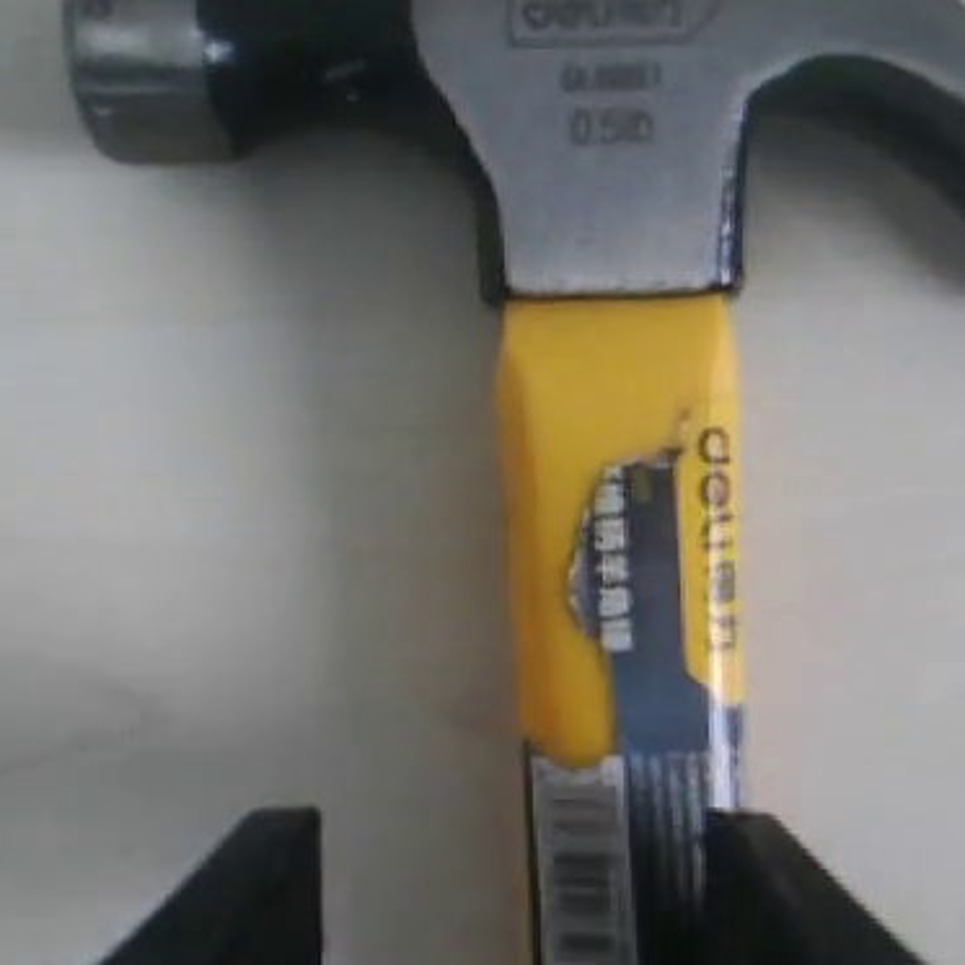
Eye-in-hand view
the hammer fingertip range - 74 millimeters
